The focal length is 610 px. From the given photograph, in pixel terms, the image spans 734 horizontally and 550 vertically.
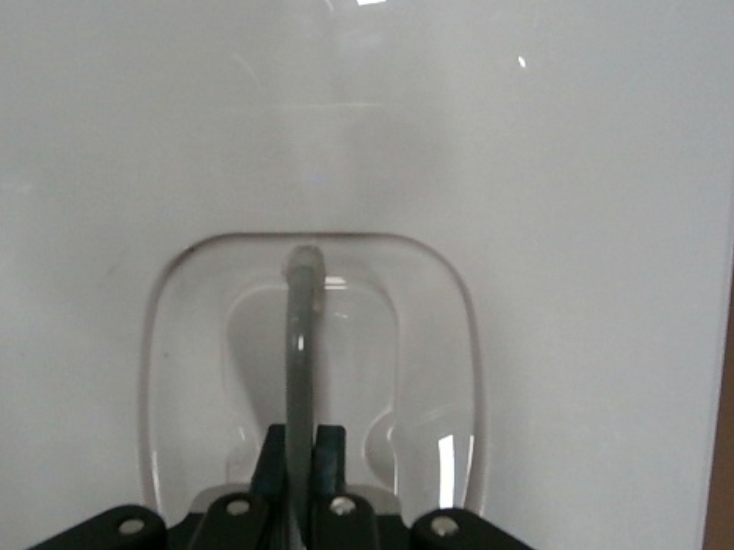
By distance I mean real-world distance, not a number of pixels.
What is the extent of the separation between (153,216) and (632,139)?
119mm

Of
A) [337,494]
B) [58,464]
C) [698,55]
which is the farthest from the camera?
[58,464]

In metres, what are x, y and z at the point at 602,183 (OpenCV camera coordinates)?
(0.058, -0.023, 0.151)

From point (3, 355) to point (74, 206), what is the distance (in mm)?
45

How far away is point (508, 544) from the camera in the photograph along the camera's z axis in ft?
0.354

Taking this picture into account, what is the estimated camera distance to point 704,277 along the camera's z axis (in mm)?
158

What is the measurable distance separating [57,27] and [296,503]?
0.407 ft

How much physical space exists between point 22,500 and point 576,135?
0.182 metres

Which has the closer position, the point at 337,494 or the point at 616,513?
the point at 337,494

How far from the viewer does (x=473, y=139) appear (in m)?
0.147

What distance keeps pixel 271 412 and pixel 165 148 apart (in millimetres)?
76

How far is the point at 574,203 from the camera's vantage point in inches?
5.97

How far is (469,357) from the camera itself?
0.536 feet

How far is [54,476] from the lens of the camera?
0.170 meters

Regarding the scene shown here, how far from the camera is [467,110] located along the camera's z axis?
14.5 cm

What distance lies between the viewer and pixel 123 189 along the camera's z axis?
148 millimetres

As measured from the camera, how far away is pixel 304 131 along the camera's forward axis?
0.145 m

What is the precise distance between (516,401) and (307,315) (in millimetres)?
61

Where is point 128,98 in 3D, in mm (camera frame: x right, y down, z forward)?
(-57, -43, 142)

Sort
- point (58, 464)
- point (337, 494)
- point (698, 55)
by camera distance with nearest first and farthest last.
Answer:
point (337, 494) → point (698, 55) → point (58, 464)

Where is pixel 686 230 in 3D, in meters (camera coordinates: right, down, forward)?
(0.080, -0.011, 0.155)

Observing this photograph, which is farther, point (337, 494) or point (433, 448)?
point (433, 448)
